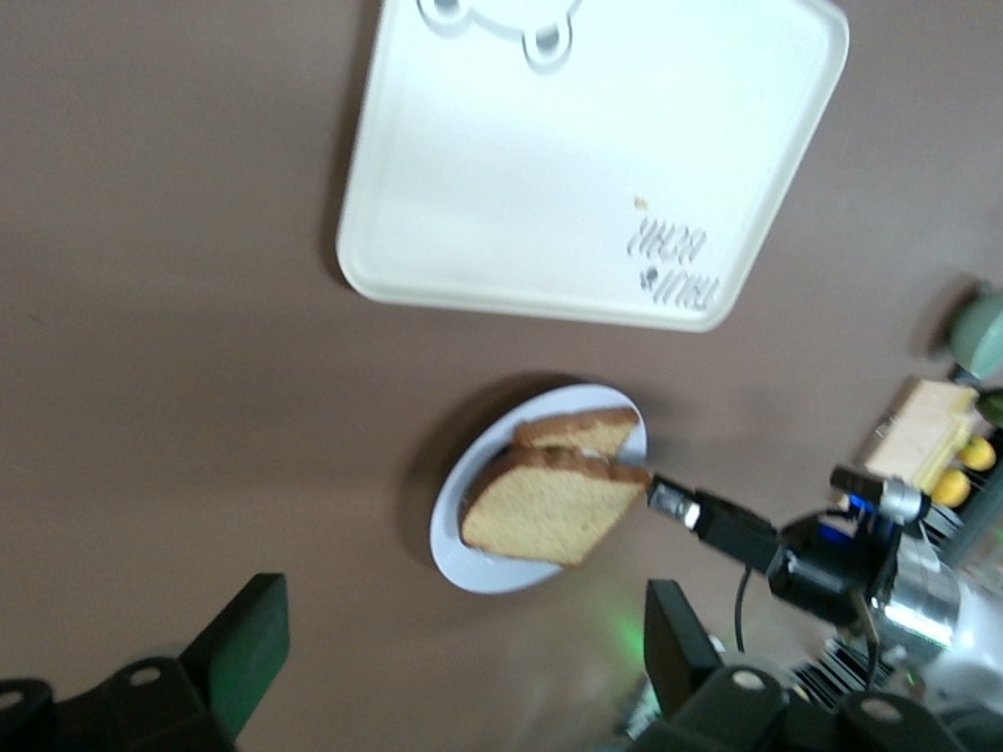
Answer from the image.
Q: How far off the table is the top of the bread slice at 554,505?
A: 8.2 centimetres
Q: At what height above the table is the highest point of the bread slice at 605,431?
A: 4.8 centimetres
